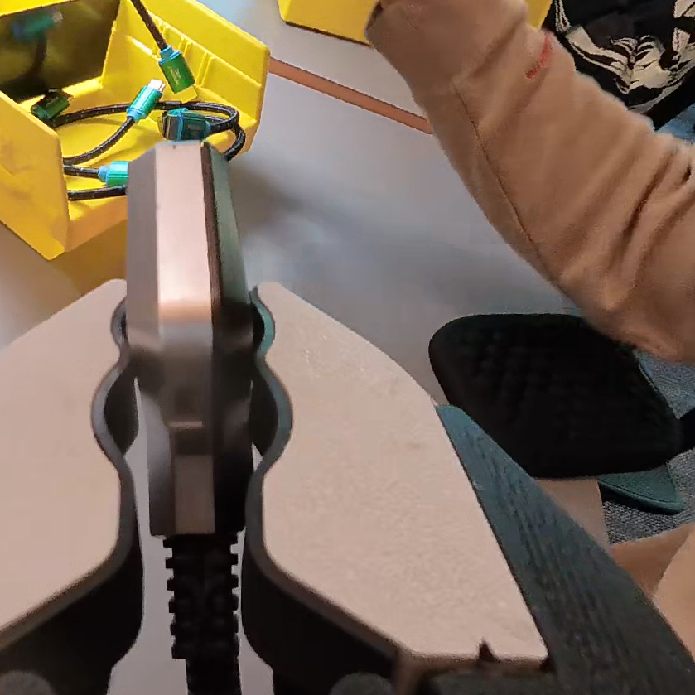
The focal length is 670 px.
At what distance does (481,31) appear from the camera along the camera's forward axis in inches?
16.30

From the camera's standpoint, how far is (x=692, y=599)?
411mm

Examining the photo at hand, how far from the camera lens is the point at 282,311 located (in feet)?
0.380

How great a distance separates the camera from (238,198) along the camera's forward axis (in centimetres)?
52.1

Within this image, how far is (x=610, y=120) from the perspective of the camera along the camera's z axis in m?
0.447

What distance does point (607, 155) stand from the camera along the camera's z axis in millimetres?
448

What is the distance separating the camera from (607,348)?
561 mm
